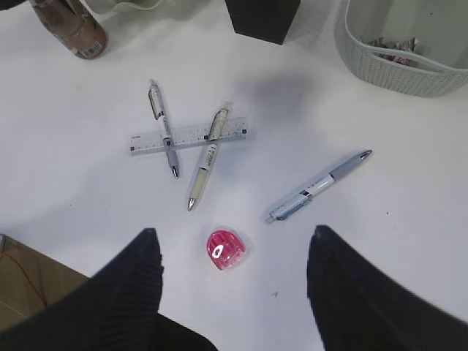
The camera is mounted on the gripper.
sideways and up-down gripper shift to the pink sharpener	left: 0.3 centimetres; down: 18.6 centimetres
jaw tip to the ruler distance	35.4 centimetres
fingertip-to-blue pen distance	30.6 centimetres
